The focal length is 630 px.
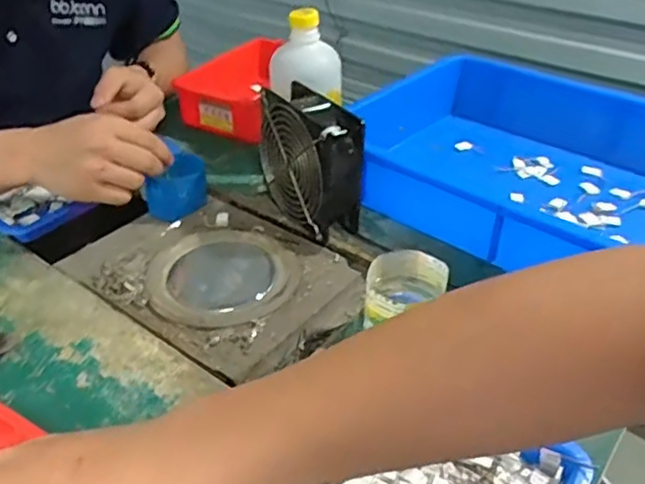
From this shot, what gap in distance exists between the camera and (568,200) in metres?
0.638

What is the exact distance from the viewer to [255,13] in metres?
1.474

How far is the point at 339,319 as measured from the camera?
21.23 inches

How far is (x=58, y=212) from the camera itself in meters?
0.596

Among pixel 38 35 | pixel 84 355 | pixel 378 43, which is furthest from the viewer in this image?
pixel 378 43

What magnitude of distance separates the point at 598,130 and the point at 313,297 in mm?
387

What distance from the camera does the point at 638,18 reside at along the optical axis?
1055 millimetres

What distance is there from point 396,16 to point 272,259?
86.6 cm

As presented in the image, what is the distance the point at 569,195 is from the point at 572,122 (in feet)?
0.377

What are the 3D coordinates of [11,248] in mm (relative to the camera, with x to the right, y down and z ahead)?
(-290, 6, 576)

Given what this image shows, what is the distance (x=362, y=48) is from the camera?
1356mm

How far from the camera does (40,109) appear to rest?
695mm

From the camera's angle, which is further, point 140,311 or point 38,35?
point 38,35

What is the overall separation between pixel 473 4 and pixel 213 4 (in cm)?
64.1

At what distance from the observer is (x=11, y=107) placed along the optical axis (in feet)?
2.189

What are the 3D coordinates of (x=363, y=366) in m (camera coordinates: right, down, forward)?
(0.017, 0.053, 0.267)

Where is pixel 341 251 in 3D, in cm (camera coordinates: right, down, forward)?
(1.8, 0.9, 59.5)

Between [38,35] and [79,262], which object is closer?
[79,262]

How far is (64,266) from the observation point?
572 mm

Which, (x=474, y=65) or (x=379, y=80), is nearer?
(x=474, y=65)

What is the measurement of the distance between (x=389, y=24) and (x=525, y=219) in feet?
2.940

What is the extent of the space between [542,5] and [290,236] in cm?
78.4

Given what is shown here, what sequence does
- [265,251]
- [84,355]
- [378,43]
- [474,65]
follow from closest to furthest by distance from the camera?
[84,355], [265,251], [474,65], [378,43]
